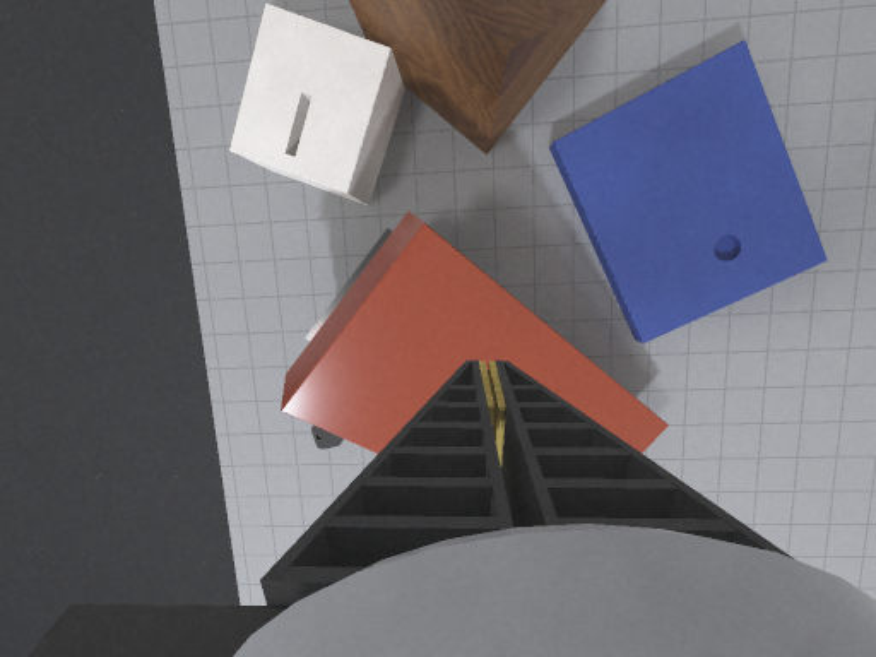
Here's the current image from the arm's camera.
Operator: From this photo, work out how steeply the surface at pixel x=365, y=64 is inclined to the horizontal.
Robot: 0 degrees.
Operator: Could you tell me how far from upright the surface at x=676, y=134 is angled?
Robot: 90 degrees.
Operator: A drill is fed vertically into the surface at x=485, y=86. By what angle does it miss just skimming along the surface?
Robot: 0 degrees.
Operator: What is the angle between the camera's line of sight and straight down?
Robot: 10 degrees.
